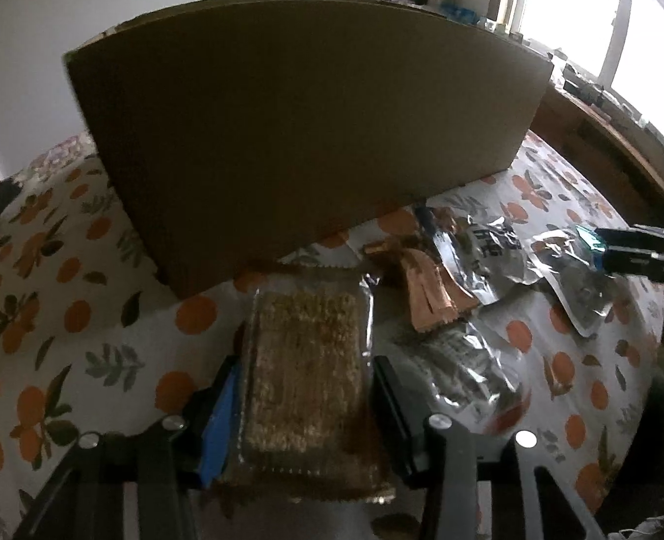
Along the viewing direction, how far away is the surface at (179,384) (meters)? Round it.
That's 0.11 meters.
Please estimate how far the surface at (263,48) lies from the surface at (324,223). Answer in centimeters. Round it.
10 centimeters
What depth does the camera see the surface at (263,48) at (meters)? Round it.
Roughly 0.07 meters from the viewpoint.
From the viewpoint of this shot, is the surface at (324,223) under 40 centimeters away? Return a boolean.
True
